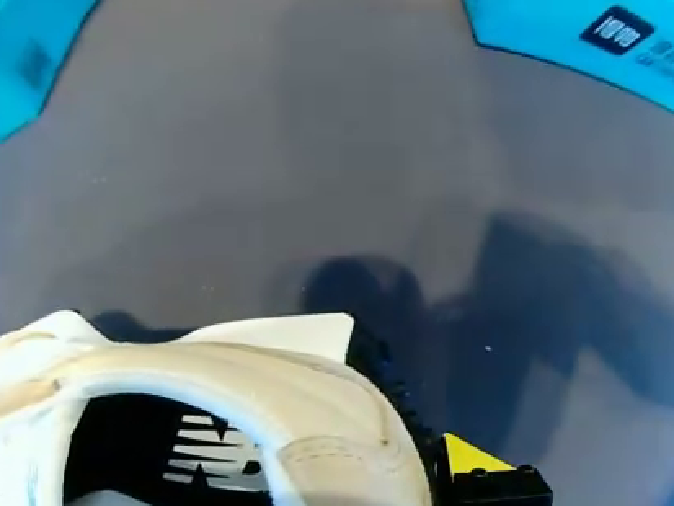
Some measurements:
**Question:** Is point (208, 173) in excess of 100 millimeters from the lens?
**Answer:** yes

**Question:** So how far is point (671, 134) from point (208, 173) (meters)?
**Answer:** Roughly 0.463 meters.

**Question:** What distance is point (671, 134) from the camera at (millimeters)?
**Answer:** It's about 238 millimeters away.

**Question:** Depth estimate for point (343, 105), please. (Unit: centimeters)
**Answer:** 22.0 centimeters, roughly.

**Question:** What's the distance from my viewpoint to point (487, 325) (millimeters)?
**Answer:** Its depth is about 197 millimeters.

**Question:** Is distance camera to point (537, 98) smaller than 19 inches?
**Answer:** yes

